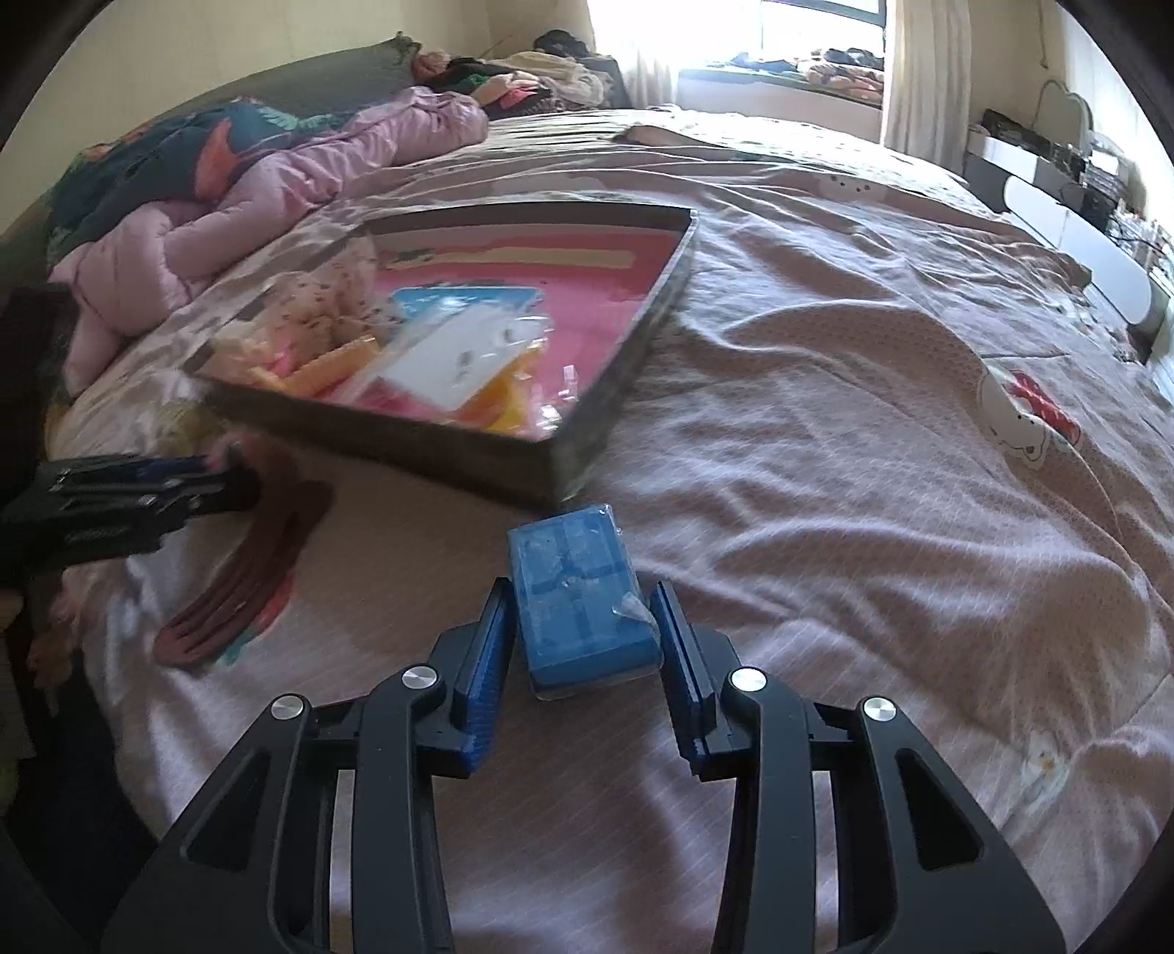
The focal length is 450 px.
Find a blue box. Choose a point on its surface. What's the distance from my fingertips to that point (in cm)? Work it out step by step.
Where the fingertips would meet: pixel (586, 606), depth ≈ 12.9 cm
Blue box: pixel (580, 595), depth ≈ 10.0 cm
Forward = object depth − fingertip depth = 10.0 − 12.9 = -2.9 cm
Right of the fingertips ≈ -0.2 cm
Down from the fingertips ≈ -1.1 cm
Straight-line distance = √(forward² + right² + down²) = √((-2.9)² + (-0.2)² + (-1.1)²) = 3.1 cm
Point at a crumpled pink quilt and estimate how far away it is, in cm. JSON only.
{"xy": [243, 213], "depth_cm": 52.5}
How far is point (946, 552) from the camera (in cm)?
11.4
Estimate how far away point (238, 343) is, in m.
0.21
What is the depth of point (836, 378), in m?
0.18
